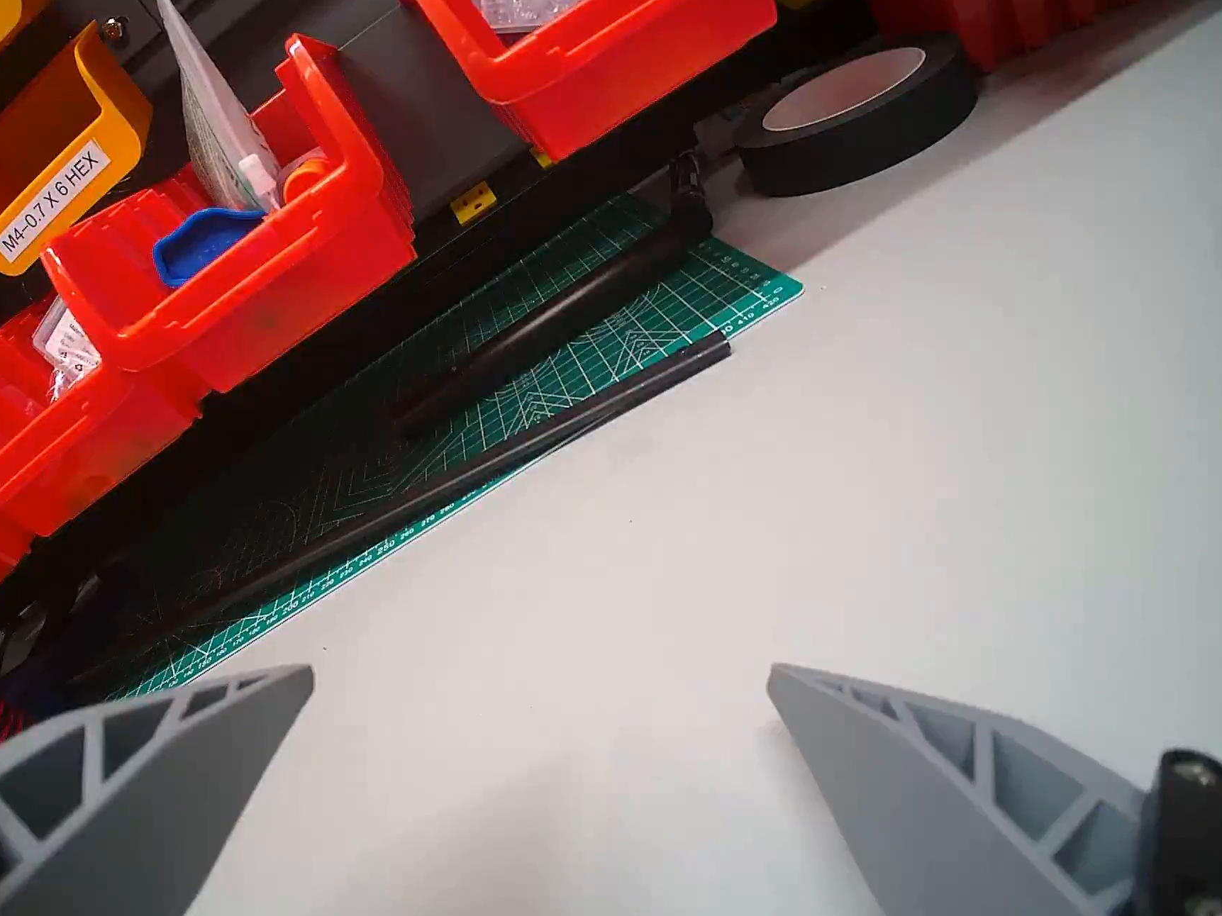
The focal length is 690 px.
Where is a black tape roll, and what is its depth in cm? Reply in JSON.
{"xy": [844, 123], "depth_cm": 26.5}
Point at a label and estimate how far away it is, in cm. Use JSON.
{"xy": [87, 162], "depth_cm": 25.8}
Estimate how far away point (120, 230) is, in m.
0.222
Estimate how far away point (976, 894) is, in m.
0.063
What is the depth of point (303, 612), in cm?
27.0
